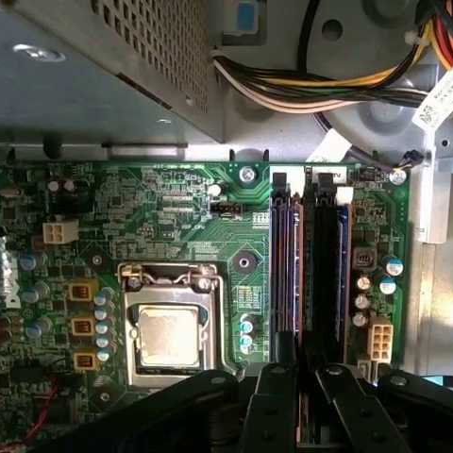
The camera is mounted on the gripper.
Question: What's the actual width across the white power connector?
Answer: 0.5 inches

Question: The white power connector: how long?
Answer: 0.8 inches

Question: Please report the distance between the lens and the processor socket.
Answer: 7.4 inches

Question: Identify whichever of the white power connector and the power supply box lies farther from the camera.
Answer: The white power connector

